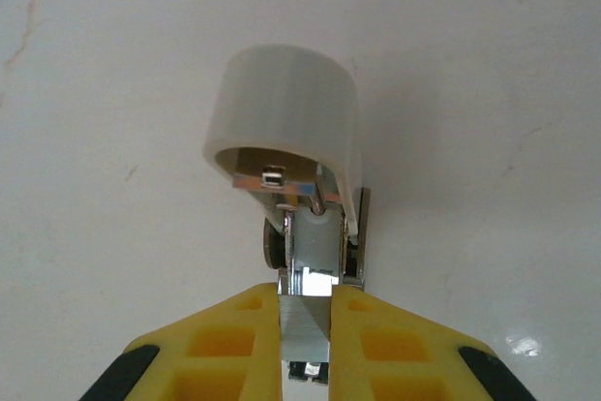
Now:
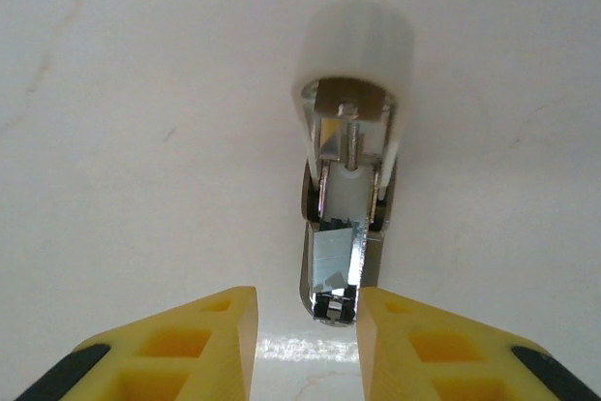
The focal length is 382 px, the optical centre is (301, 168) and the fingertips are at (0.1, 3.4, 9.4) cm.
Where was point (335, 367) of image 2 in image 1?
out of view
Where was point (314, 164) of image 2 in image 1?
[270, 215]
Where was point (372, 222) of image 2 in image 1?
[346, 268]
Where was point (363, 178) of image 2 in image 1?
[332, 223]
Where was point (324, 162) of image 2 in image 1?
[284, 210]
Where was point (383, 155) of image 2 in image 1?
[343, 206]
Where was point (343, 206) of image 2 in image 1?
[312, 253]
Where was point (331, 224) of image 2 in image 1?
[301, 272]
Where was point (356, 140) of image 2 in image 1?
[316, 186]
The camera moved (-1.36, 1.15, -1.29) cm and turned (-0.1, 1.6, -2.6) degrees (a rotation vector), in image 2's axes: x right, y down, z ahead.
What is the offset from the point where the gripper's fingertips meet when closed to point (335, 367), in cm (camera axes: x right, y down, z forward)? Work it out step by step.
Match in image 1: out of view, so can't triangulate
Depth ≈ 14.8 cm
Right of the camera = (x - centre x) * depth / focal length = (335 - 301) * 14.8 / 382 = 1.3 cm
Down from the camera = (y - centre y) * depth / focal length = (367 - 168) * 14.8 / 382 = 7.7 cm
From the fingertips = (right, down, depth) - fingertips = (1.3, 7.7, 14.8) - (0.1, 3.4, 9.4) = (1.2, 4.3, 5.4) cm
Is that point where the fingertips would close? no
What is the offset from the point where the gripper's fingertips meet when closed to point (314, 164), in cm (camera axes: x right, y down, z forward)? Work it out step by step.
Match in image 1: (270, 215)
Lens distortion: small
Without the rotation = (270, 215) rotated by (0.1, -1.6, 2.6) degrees = (257, 213)
Disparity in x = 257 - 314 = -57 px
Pixels from centre = 257 - 301 = -44 px
Depth = (focal length * move right - pixels from centre * move ahead) / disparity = (382 * (-1.36) - (-44) * (-1.29)) / (-57) = (-519.52 - 56.76) / (-57) = -576.28 / (-57) = 10.1 cm
Right of the camera = (x - centre x) * depth / focal length = (314 - 301) * 10.1 / 382 = 0.3 cm
Down from the camera = (y - centre y) * depth / focal length = (164 - 168) * 10.1 / 382 = -0.1 cm
From the fingertips = (right, down, depth) - fingertips = (0.3, -0.1, 10.1) - (0.1, 3.4, 9.4) = (0.2, -3.5, 0.7) cm
Is that point where the fingertips would close? no
